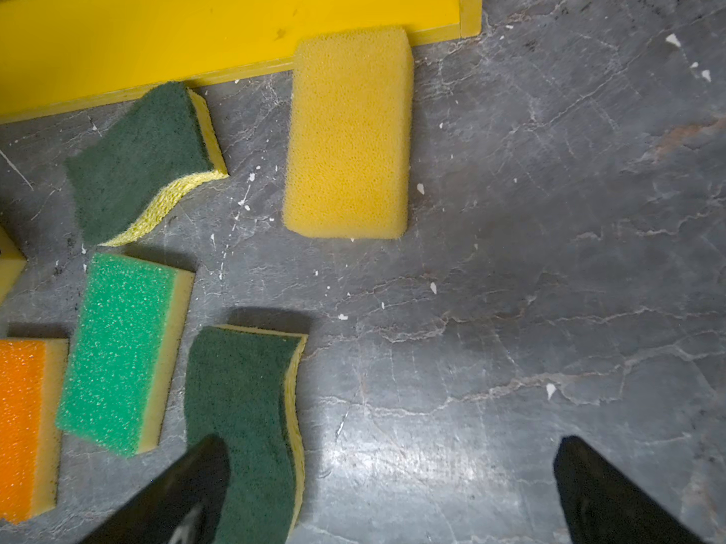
If the dark green sponge at (155, 156) is nudged a bit to the left in the camera view, does the horizontal gap between it and the orange sponge at (8, 454) shrink?
A) no
B) yes
B)
From the camera's angle, does the orange sponge at (8, 454) head right if it's pushed away from the yellow sponge at (349, 152)?
A) no
B) yes
A)
If you nudge a selection box from the yellow sponge at (349, 152) to the dark green sponge at (155, 156) on this image using arrow keys, do you press right or left?
A) right
B) left
B)
Which vertical rule-of-thirds line is the bright green sponge at (139, 293) nearer to: right or left?
A) right
B) left
B)
To back off from the bright green sponge at (139, 293), should the gripper head left or right in the camera's view?
A) right
B) left
A)
